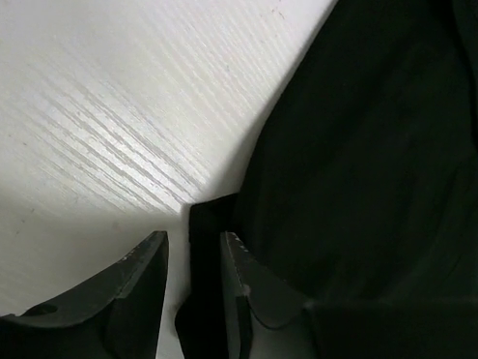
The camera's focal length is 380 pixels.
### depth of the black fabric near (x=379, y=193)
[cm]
Maybe 23.6 centimetres.

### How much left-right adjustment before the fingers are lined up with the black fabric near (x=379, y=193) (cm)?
About 11.5 centimetres right.

